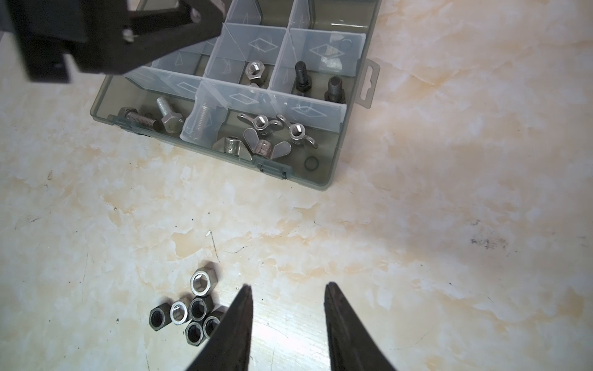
To separate the silver nut at (x=202, y=282) from the gripper, is it good advice to move the silver nut at (x=202, y=282) toward the camera image's right?
Answer: No.
Someone sees this photo reflected in a mirror. Which half, right or left, should they look at to find the grey hex nut at (x=159, y=318)?
Answer: Right.
From the camera's view, which side of the silver nut at (x=202, y=282), left or right, is nearer to the gripper?
Answer: Right.
Should the operator aim the camera further left or right to frame the grey hex nut at (x=159, y=318) in the middle?
Answer: Left.
